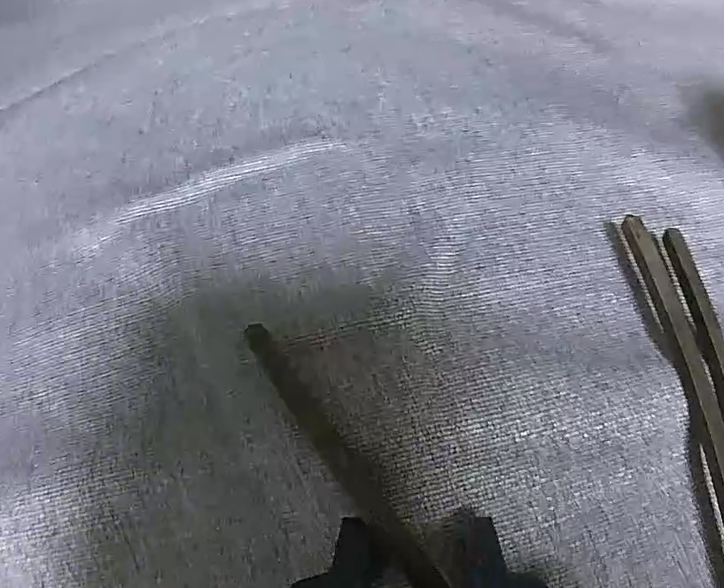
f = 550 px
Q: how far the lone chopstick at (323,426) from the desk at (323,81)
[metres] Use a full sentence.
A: The estimated distance from the desk at (323,81) to the lone chopstick at (323,426) is 0.13 m.
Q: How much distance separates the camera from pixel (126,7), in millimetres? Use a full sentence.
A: Seen from the camera, pixel (126,7) lies at a depth of 249 mm.
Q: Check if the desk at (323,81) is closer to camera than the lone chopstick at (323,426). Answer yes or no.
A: No
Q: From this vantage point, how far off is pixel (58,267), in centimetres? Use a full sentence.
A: From where the picture was taken, pixel (58,267) is about 16 cm away.
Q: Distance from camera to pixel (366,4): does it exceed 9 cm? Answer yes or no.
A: Yes
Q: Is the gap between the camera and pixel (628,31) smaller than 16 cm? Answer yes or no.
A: No
